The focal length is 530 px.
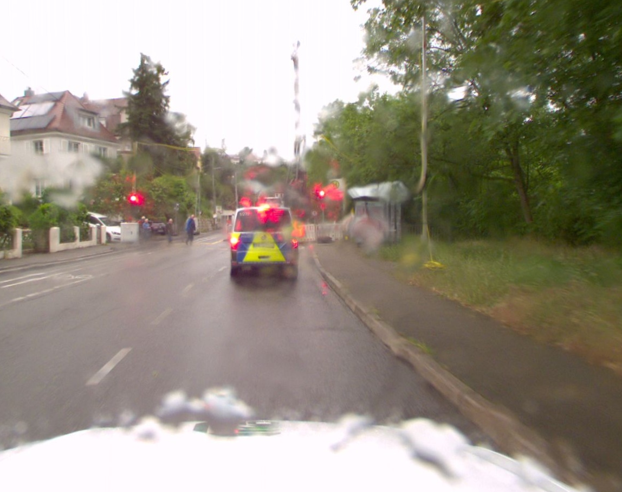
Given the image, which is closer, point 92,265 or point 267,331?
point 267,331

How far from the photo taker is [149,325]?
7.43m

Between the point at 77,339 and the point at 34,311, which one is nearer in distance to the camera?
the point at 77,339

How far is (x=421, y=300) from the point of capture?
356 inches

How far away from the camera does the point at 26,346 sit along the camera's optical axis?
5916 mm

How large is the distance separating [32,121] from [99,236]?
15389 mm

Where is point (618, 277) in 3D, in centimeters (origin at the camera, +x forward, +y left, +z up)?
(698, -357, -35)

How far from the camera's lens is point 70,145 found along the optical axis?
43.1 m

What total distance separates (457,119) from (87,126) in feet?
117

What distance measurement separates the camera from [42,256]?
20.1m

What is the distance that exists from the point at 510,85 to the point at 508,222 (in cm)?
1594

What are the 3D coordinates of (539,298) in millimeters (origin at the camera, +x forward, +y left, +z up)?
(7035, -2716, -613)

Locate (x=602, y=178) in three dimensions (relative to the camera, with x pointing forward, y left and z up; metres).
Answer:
(8.09, -3.97, 0.95)

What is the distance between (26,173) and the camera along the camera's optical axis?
39444mm

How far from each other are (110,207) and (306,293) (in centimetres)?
2734

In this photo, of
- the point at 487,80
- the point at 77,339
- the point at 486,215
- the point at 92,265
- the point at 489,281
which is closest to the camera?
the point at 77,339

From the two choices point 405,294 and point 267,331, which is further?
point 405,294

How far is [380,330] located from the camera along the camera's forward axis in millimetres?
7009

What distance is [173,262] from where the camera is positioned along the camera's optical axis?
1851 cm

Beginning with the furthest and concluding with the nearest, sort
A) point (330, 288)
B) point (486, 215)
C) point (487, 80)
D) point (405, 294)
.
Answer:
point (486, 215) → point (330, 288) → point (405, 294) → point (487, 80)

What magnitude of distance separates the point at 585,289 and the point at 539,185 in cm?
369

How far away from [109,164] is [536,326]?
142ft

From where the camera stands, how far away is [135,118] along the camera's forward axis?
50.0m
